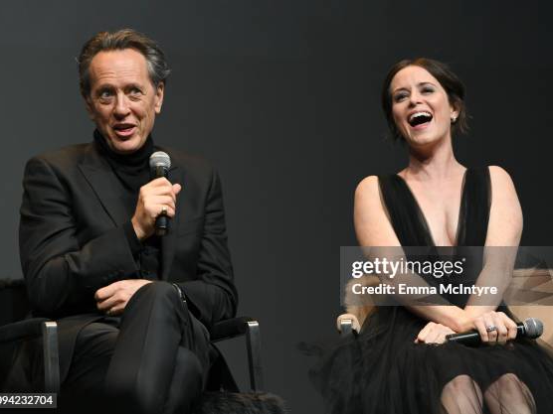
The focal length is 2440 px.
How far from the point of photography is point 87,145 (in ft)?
22.7

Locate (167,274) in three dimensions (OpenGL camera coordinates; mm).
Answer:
(-295, -183, -6614)

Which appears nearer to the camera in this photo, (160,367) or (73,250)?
(160,367)

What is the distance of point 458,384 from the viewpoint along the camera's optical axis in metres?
5.97

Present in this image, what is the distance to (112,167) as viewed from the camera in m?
6.79

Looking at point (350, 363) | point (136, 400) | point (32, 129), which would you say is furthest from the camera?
point (32, 129)

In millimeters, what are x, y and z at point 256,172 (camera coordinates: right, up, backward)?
(-74, 126, -8860)

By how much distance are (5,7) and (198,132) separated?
2.87ft

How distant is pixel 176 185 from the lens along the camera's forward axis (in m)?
6.33

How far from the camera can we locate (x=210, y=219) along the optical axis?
274 inches

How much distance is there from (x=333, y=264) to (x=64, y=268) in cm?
278

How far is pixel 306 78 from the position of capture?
8875 mm

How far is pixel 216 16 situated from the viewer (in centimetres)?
872

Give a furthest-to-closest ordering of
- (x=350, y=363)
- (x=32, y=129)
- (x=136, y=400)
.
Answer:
(x=32, y=129), (x=350, y=363), (x=136, y=400)

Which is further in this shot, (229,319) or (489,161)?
(489,161)

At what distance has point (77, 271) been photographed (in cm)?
622

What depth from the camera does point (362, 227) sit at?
6.92 m

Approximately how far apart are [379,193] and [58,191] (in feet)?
3.21

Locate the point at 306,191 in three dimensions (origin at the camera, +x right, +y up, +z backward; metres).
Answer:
(0.11, 0.06, -8.93)

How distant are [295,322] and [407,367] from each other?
265 centimetres

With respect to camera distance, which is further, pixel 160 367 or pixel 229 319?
pixel 229 319

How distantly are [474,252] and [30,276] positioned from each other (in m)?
1.27

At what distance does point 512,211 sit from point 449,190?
0.80ft
